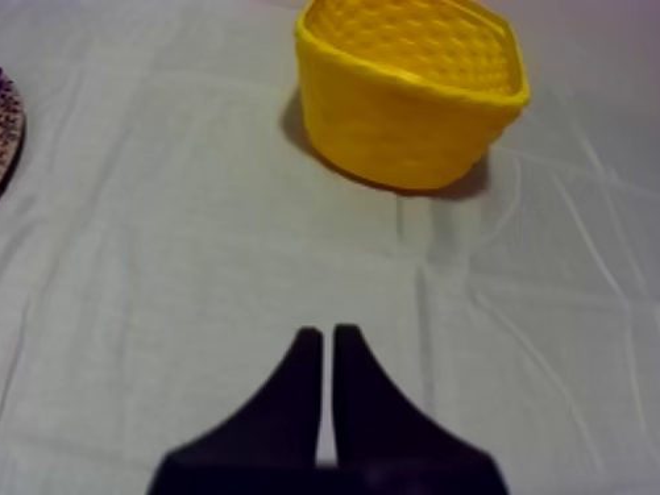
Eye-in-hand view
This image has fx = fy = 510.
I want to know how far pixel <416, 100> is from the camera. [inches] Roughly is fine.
Approximately 13 in.
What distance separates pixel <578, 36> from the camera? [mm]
602 mm from the camera.
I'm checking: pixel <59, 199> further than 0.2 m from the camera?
Yes.
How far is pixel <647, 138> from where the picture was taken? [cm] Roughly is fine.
It's 61 cm away.
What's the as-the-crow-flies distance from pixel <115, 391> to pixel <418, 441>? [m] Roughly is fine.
I'd say 0.22 m.
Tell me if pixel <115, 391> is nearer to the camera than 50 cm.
Yes.
